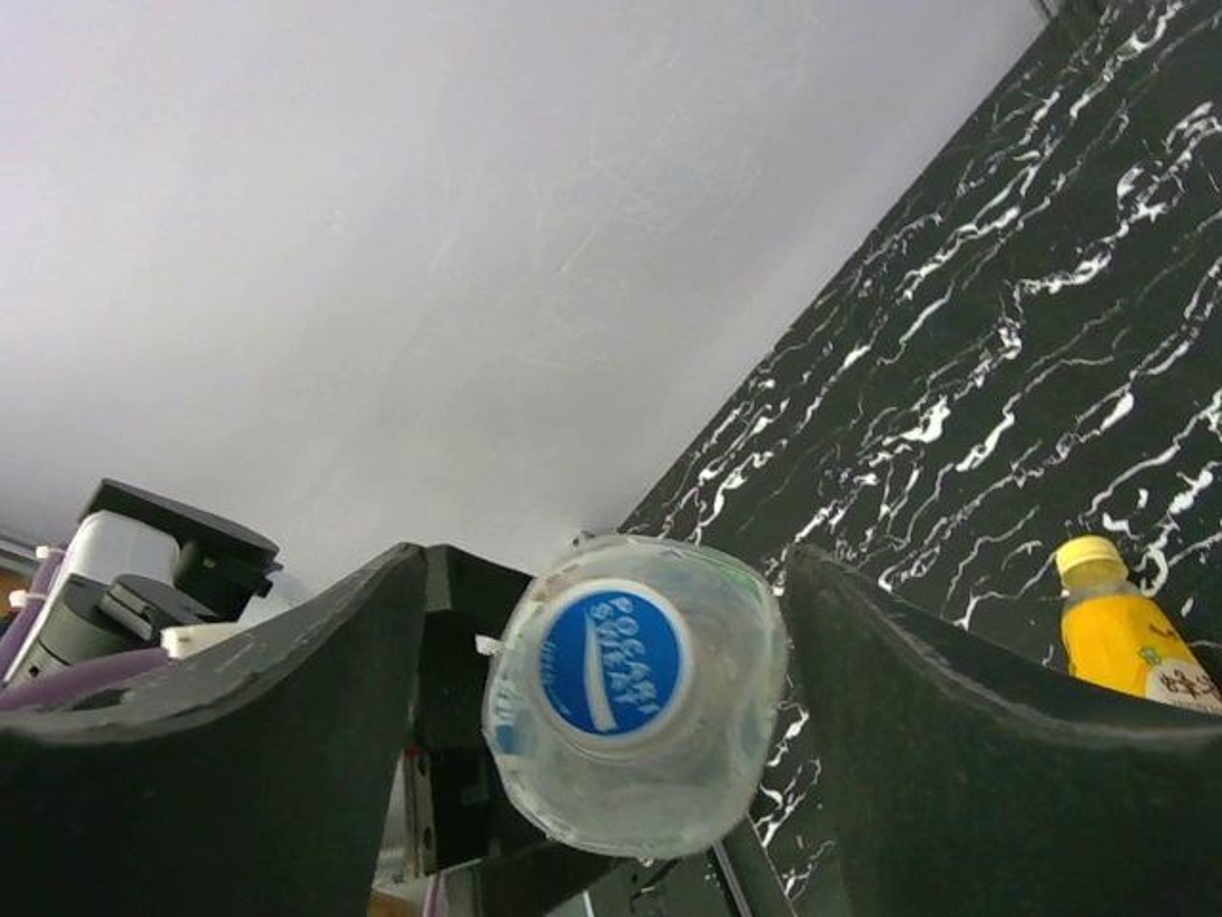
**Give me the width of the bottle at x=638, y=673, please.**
Roughly 2.4 in.

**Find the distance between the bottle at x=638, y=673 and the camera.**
It's roughly 5.0 in from the lens.

